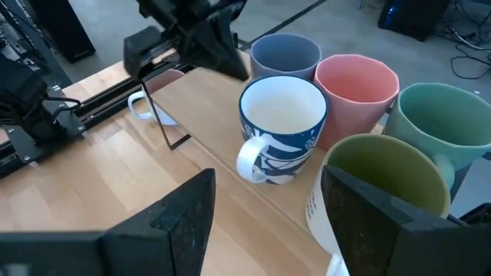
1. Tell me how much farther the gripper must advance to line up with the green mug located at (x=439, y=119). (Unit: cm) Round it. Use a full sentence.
Along the tool axis, the green mug located at (x=439, y=119) sits beyond the tool tip by 15 cm.
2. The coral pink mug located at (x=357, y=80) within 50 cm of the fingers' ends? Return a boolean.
true
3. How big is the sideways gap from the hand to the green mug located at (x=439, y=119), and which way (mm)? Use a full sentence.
The sideways correction needed to align the end effector with the green mug located at (x=439, y=119) is 191 mm to the right.
